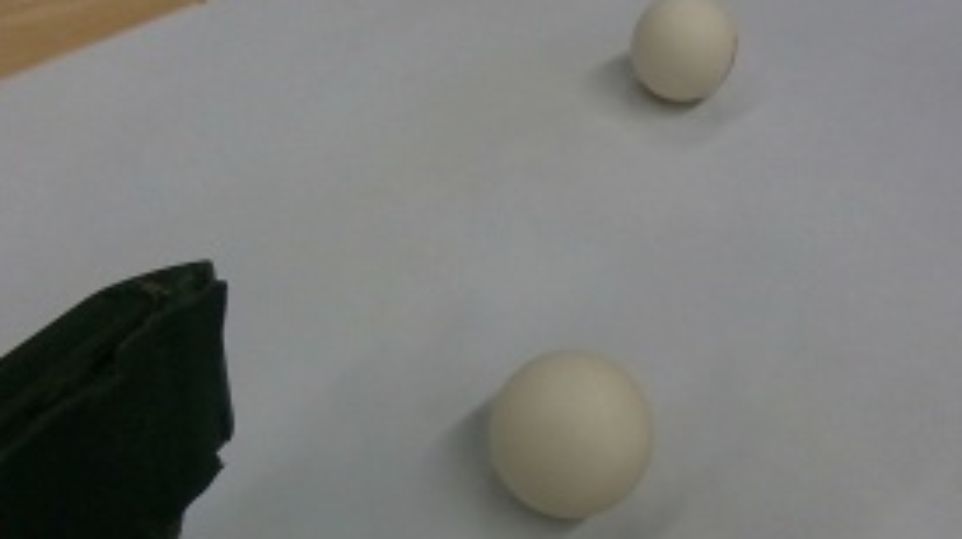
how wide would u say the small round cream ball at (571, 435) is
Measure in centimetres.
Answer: around 3.9 cm
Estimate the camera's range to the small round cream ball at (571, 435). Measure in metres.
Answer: around 0.170 m
